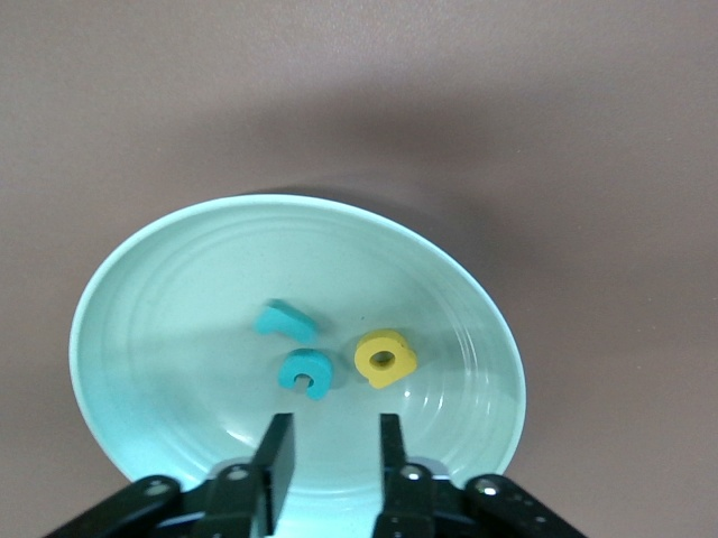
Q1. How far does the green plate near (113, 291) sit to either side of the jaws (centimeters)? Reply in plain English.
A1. Compared with the fingertips, the green plate near (113, 291) sits off to the side by 9.2 cm to the left.

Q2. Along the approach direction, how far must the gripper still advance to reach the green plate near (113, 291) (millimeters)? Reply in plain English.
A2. The axial distance from the jaws to the green plate near (113, 291) is 17 mm.

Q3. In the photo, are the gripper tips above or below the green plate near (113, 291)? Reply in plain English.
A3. The gripper tips appear below the green plate near (113, 291) in the photo.

